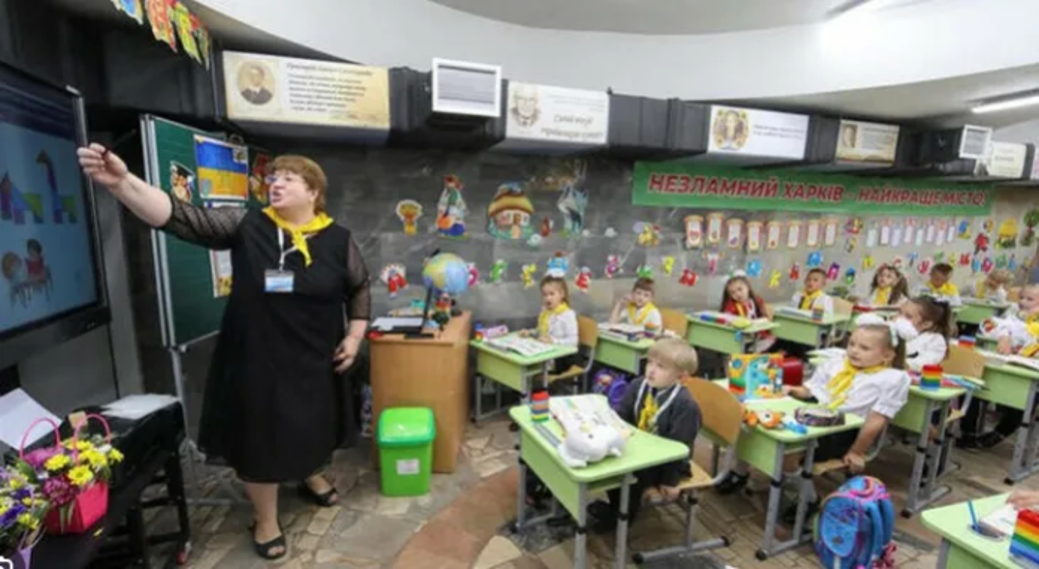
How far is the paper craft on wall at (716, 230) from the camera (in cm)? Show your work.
Edges: (716, 212), (713, 245)
Real span: about 33.5 cm
Span in pixels = sqrt((716 - 713)^2 + (245 - 212)^2) = 33 px
Focal length: about 470 px
Depth = focal length * real span / span in pixels = 470 * 33.5 / 33 = 477.1 cm
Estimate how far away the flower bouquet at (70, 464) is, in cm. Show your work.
Edges: (75, 412), (74, 533)
Real span: about 33.0 cm
Span in pixels = sqrt((75 - 74)^2 + (533 - 412)^2) = 121 px
Depth = focal length * real span / span in pixels = 470 * 33.0 / 121 = 128.2 cm
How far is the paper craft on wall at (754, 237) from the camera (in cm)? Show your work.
Edges: (754, 220), (754, 251)
Real span: about 32.9 cm
Span in pixels = 251 - 220 = 31 px
Depth = focal length * real span / span in pixels = 470 * 32.9 / 31 = 498.8 cm
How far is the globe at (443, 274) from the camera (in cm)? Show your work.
Edges: (422, 274), (471, 274)
Real span: about 33.7 cm
Span in pixels = 471 - 422 = 49 px
Depth = focal length * real span / span in pixels = 470 * 33.7 / 49 = 323.2 cm
